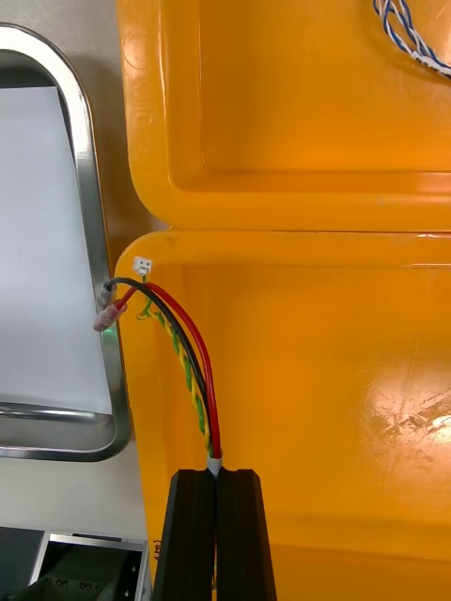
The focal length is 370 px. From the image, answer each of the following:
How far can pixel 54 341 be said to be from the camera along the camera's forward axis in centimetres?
25.9

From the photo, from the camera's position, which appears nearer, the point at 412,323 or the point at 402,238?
the point at 402,238

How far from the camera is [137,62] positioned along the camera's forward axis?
0.133m

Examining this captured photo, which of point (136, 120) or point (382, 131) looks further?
point (382, 131)

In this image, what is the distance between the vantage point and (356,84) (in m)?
0.185

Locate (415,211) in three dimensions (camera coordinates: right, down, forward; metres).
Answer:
(0.079, -0.035, 0.146)

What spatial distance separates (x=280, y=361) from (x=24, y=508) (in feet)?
0.913

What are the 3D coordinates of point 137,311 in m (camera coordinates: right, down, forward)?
(-0.037, 0.005, 0.171)

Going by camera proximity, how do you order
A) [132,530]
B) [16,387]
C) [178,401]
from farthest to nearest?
[132,530] > [16,387] > [178,401]

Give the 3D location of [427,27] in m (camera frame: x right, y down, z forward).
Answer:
(0.099, -0.129, 0.173)

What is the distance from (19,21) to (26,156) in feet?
0.216

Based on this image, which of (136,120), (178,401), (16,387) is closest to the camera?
(136,120)

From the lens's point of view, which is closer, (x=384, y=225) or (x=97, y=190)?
(x=384, y=225)

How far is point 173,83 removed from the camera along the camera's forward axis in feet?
0.473

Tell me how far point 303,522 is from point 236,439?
101mm

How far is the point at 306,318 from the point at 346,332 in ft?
0.089

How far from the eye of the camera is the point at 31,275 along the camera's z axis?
9.49 inches

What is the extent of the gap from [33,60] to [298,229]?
0.475 feet

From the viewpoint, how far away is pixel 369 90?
0.186 metres

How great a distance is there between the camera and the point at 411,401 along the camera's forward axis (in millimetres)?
251

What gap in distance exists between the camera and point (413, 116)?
18.8cm

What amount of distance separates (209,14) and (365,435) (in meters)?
0.276

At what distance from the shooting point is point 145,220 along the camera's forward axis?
0.735 feet
